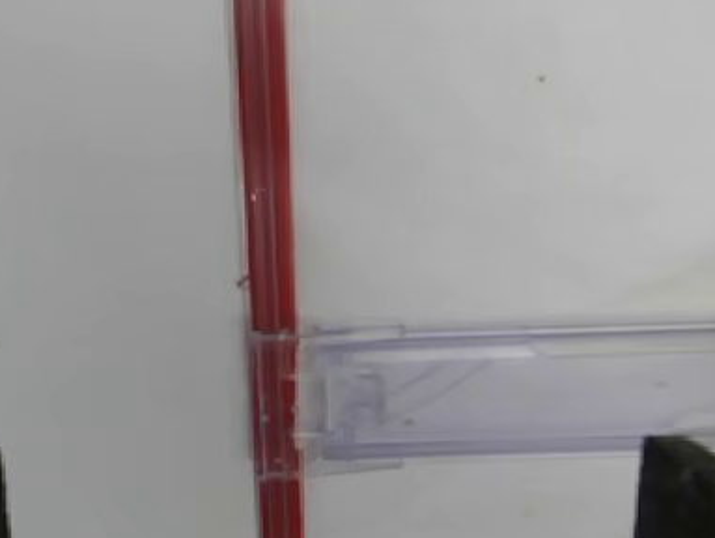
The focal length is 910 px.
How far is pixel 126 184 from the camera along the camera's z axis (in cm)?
19.6

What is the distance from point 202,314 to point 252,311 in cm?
1.2

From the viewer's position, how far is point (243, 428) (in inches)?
8.70

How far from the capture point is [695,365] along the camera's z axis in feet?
0.726

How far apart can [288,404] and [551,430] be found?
6.5 centimetres

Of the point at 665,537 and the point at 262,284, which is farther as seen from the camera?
the point at 262,284

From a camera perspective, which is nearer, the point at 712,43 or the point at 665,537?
the point at 665,537

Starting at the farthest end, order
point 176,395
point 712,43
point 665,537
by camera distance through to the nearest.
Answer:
point 176,395 → point 712,43 → point 665,537

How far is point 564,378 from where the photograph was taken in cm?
22.1

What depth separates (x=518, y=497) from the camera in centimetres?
23.3

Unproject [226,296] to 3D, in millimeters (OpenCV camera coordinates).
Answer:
(-30, 6, 207)

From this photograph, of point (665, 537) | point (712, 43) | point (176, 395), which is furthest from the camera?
point (176, 395)

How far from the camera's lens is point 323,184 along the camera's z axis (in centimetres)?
19.8

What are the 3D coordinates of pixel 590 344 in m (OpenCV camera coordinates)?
(0.055, 0.018, 0.217)

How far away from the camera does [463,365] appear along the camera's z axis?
21.8cm

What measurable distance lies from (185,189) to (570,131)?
0.083 m

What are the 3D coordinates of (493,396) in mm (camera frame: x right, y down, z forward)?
(33, 31, 221)

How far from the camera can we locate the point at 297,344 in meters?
0.213

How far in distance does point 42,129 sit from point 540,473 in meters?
0.144

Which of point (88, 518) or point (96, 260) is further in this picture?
point (88, 518)

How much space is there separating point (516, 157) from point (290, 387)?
75mm

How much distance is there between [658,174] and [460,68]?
5.0 centimetres

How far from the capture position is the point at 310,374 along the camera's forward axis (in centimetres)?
21.6
